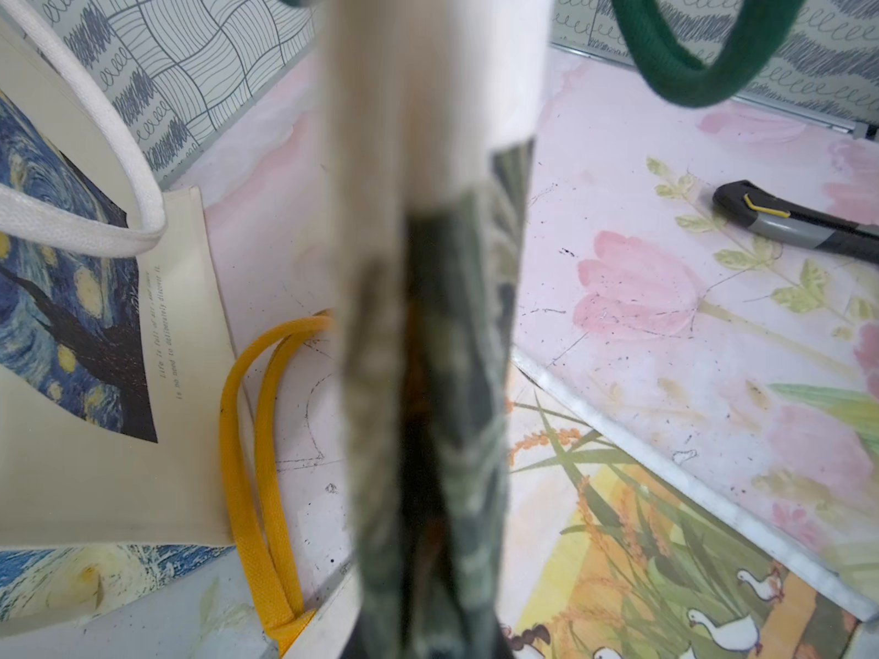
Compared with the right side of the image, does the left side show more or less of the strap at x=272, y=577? more
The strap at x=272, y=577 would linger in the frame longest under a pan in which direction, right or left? left
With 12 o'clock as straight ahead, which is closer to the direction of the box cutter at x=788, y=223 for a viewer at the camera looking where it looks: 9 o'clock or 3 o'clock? 3 o'clock
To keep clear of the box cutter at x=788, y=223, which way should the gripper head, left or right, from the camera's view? left
